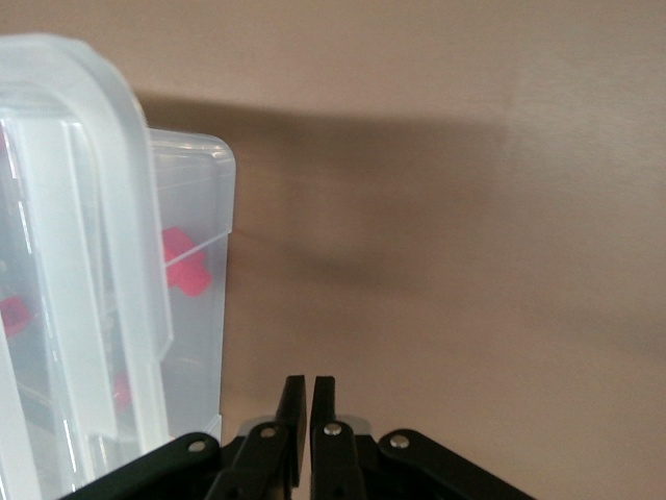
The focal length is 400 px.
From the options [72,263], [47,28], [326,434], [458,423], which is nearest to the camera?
[326,434]

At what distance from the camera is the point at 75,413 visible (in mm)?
199

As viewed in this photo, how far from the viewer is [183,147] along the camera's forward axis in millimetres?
291

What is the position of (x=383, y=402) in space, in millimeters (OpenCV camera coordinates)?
(40, 125, 332)

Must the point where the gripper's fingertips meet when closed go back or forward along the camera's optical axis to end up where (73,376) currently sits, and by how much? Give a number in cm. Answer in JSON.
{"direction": "forward", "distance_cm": 2.9}

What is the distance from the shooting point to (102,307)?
169mm

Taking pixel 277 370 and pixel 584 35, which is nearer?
pixel 584 35

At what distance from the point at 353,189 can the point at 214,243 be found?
12.6cm

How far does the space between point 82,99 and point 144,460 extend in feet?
0.37

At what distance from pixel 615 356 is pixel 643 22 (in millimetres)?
201

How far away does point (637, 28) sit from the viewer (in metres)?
0.22

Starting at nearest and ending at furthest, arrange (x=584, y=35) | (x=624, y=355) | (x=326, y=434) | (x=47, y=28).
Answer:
(x=326, y=434)
(x=584, y=35)
(x=624, y=355)
(x=47, y=28)

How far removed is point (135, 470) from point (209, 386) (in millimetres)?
293

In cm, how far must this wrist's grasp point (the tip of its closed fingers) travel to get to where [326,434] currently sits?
5.0

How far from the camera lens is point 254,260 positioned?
0.34 meters

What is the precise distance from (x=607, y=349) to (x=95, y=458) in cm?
31.0

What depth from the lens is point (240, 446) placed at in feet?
0.37

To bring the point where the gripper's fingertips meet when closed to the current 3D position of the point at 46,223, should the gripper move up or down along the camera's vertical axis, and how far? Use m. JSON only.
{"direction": "up", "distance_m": 0.071}

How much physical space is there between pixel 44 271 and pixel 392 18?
0.797 feet

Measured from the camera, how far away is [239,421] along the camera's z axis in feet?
1.28

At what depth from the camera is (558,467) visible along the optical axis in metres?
0.30

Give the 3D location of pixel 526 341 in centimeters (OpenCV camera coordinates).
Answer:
(13.4, 6.3, 28.2)

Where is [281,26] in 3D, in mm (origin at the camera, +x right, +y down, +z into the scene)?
(-38, -158, 281)

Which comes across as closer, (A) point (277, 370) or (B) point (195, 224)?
(B) point (195, 224)

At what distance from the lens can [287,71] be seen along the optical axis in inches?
11.38

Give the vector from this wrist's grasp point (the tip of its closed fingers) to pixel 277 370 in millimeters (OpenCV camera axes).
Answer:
(-42, 47, 197)

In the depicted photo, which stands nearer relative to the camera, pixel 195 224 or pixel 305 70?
pixel 305 70
